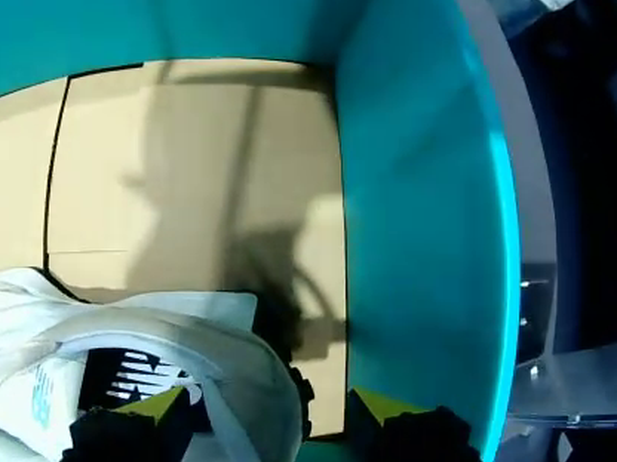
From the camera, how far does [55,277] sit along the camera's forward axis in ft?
0.53

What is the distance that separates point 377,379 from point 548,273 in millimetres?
269

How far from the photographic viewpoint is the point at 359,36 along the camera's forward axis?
177 mm

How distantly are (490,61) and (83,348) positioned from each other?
454 mm

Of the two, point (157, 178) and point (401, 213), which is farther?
point (157, 178)

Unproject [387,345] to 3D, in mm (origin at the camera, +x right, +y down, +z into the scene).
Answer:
(42, 59, 153)

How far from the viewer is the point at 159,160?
190 mm

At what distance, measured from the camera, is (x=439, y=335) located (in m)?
0.11

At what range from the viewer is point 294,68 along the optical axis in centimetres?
22.2

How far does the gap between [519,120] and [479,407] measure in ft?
1.14

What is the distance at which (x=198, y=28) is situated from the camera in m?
0.17

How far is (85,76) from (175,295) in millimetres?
195

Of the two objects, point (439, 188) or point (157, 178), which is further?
point (157, 178)

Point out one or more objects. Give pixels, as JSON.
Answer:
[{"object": "shoe", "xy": [14, 353]}]

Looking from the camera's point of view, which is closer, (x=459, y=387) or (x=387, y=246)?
(x=459, y=387)

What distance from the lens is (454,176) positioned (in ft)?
0.36

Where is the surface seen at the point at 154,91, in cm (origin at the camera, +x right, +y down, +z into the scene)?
(-10.8, -10.7, 19.5)

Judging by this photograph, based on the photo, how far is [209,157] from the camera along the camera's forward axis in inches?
7.84
